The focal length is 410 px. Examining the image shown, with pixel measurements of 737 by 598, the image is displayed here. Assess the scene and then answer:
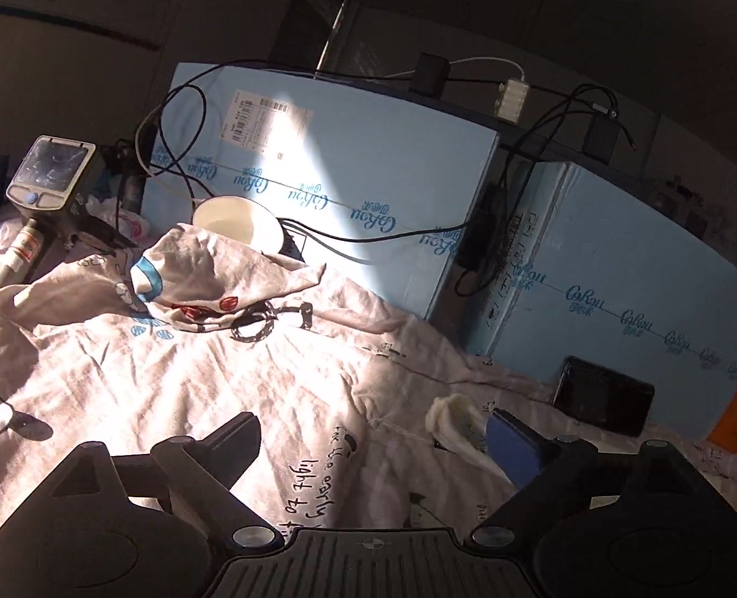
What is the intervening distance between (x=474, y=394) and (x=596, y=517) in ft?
1.159

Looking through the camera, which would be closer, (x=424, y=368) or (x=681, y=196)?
(x=424, y=368)

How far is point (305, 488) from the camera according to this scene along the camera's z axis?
21.8 cm

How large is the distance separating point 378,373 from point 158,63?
7.689ft

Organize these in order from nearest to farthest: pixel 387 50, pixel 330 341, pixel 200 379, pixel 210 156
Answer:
1. pixel 200 379
2. pixel 330 341
3. pixel 210 156
4. pixel 387 50

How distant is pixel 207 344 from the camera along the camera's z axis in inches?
13.03

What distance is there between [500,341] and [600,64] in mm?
3835

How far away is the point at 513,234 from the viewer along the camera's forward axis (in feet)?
1.592

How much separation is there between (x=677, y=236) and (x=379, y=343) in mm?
392

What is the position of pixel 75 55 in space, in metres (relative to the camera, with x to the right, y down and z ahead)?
(-1.343, -1.138, 1.260)

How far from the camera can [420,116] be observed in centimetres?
42.0

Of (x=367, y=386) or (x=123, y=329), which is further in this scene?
(x=367, y=386)

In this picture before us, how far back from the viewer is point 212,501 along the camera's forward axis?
0.228ft

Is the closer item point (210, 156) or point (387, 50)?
point (210, 156)

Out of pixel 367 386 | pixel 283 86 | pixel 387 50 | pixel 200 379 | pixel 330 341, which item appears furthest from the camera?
pixel 387 50

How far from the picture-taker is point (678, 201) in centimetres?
303.5

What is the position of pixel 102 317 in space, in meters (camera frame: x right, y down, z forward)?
(-0.225, 0.013, 0.293)

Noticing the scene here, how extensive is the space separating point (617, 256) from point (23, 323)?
0.583 m

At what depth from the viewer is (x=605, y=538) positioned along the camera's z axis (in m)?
0.053

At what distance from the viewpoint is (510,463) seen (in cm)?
10.9

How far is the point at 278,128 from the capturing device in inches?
18.63

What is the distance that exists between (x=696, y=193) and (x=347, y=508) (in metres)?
4.620

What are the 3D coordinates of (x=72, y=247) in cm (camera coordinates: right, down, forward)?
(-29.7, -5.5, 33.0)
